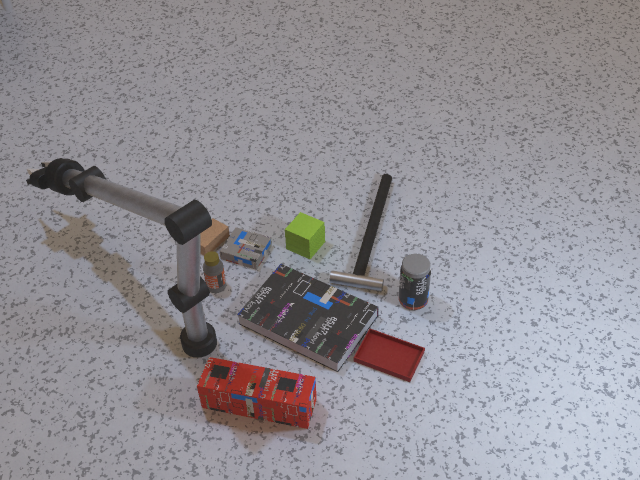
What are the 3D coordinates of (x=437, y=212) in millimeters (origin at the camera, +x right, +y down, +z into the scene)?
(266, -62, 1925)

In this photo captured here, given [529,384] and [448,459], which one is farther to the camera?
[529,384]

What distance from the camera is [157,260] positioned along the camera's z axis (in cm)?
184.7

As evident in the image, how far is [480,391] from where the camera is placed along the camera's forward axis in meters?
1.59

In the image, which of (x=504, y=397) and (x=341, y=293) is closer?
(x=504, y=397)

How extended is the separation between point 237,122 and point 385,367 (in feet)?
2.75

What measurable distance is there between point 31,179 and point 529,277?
3.491 ft

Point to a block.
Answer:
(305, 235)

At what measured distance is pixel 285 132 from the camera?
2.14m

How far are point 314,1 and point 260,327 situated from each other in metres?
1.26

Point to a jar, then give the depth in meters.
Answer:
[414,281], 1.661 meters

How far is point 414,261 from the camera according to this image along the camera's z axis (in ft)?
5.48

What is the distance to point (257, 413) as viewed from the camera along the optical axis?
5.080 feet

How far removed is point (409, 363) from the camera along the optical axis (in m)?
1.64

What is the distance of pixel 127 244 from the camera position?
74.12 inches

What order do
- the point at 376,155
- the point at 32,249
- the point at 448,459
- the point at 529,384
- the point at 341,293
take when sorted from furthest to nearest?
the point at 376,155 → the point at 32,249 → the point at 341,293 → the point at 529,384 → the point at 448,459

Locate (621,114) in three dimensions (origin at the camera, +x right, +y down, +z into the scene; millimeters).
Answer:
(763, -318, 2151)

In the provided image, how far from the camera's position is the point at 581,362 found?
5.349 feet

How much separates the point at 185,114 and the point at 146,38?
0.39 meters
